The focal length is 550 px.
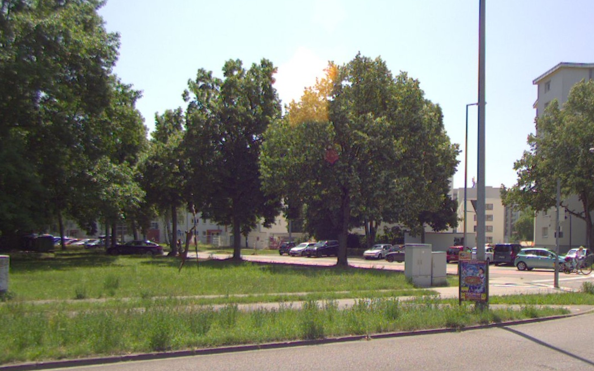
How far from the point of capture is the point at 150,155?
44934mm

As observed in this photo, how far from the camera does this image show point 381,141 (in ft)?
91.3

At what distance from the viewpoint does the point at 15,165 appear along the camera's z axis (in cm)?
3030

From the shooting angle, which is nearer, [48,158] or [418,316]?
[418,316]

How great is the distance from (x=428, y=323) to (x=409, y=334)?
89 centimetres

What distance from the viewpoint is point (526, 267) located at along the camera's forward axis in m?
33.5

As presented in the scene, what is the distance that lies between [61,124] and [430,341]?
105ft

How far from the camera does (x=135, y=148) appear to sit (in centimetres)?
5459

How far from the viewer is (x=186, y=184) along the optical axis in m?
44.5

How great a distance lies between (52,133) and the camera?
34.9m

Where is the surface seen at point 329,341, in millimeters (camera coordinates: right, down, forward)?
(531, 2435, 8775)

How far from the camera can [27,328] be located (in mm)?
7731

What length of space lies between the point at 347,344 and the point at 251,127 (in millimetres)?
30414

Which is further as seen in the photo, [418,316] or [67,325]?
[418,316]

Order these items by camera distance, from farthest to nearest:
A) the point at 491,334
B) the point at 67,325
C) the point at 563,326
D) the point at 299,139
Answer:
the point at 299,139
the point at 563,326
the point at 491,334
the point at 67,325

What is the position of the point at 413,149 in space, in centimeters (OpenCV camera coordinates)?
(626, -184, 2963)

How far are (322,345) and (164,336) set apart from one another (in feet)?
7.80

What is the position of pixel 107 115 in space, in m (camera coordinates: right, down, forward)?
(-13.86, -4.86, 42.38)

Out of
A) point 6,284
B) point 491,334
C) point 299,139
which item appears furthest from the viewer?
point 299,139

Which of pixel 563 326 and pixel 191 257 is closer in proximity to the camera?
pixel 563 326

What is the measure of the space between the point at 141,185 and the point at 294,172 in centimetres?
1786

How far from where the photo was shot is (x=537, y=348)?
25.6ft

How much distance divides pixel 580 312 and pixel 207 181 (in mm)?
27283
